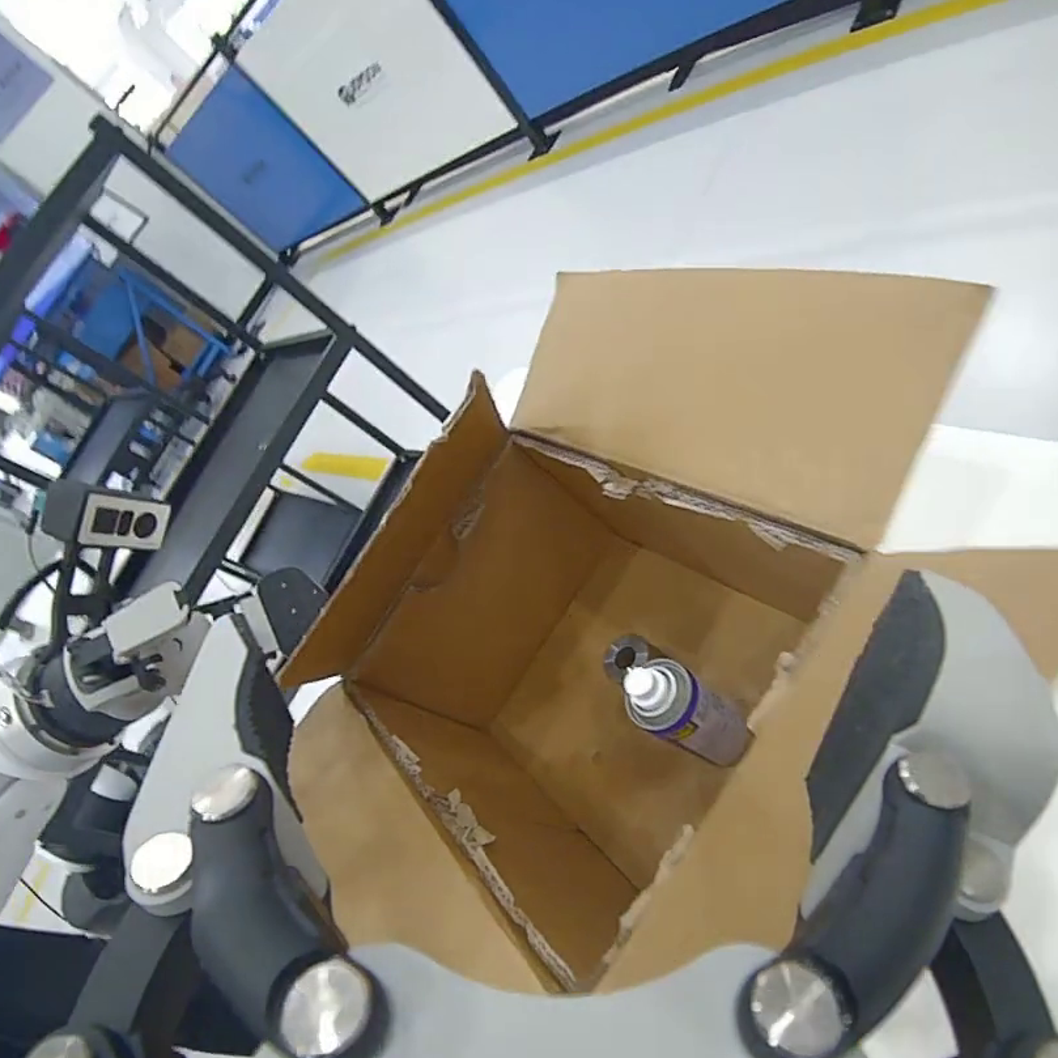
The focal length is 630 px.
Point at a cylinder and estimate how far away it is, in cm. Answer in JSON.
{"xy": [666, 697], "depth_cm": 36.5}
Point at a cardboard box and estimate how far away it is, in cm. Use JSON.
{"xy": [695, 477], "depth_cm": 35.1}
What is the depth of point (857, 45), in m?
1.757
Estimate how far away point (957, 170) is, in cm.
131.5
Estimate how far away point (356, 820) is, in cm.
38.1
